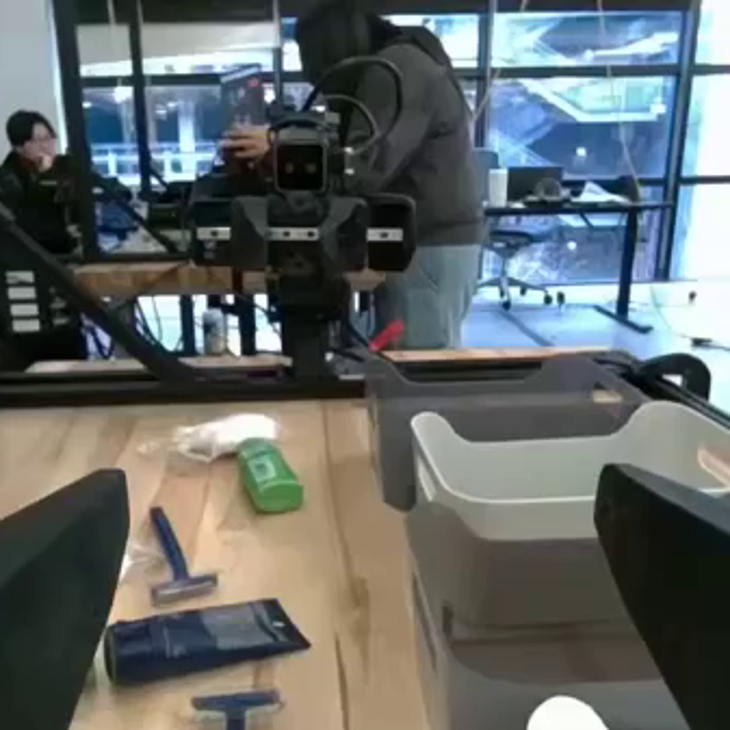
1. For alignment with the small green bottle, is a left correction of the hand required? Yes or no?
yes
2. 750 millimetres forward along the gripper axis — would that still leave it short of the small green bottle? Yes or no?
no
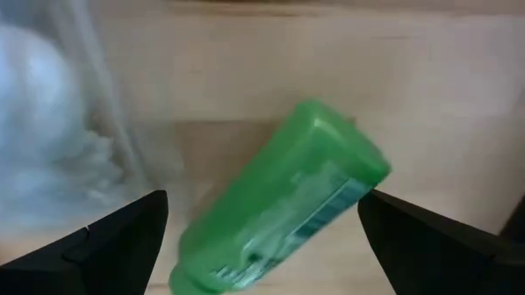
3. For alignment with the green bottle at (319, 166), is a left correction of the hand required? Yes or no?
no
